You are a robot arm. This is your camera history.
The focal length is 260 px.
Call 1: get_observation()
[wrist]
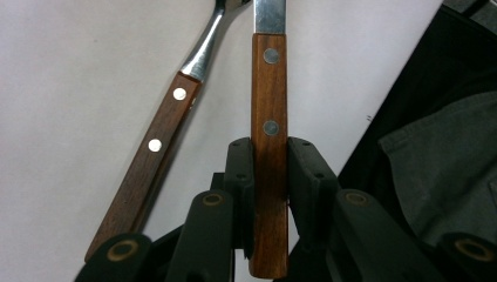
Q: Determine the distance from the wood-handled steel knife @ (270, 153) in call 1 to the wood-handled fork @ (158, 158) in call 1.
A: 5.9 centimetres
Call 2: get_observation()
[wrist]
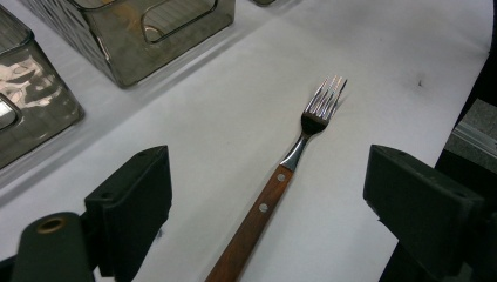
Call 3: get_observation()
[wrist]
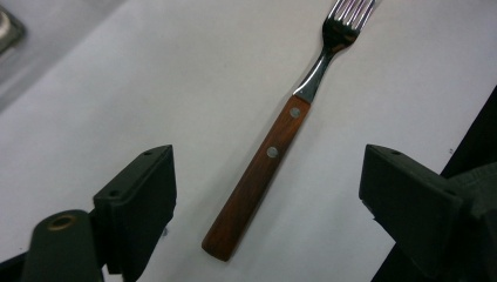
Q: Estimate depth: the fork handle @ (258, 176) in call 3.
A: 13.9 centimetres
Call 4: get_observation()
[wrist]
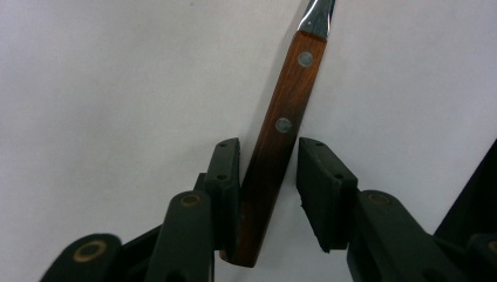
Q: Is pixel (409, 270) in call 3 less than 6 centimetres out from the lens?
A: No
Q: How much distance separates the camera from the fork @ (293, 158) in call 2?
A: 20.6 centimetres
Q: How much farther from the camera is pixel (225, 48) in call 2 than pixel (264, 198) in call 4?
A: 17.2 centimetres
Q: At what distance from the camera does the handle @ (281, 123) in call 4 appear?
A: 9.6 centimetres
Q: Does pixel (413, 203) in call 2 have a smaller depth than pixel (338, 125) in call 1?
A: Yes
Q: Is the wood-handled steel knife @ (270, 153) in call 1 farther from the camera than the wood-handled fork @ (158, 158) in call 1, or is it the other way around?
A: The wood-handled fork
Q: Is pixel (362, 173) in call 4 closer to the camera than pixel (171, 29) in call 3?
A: Yes
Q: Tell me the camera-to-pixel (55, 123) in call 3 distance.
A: 14.5 centimetres
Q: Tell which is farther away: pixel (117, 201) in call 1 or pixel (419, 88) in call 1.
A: Pixel (419, 88) in call 1
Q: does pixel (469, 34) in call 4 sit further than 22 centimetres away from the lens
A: No
